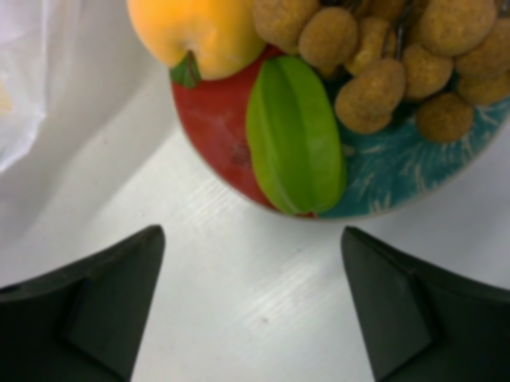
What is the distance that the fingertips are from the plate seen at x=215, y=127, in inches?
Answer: About 3.5 inches.
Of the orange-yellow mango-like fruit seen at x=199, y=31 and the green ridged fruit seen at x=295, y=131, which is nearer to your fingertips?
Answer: The green ridged fruit.
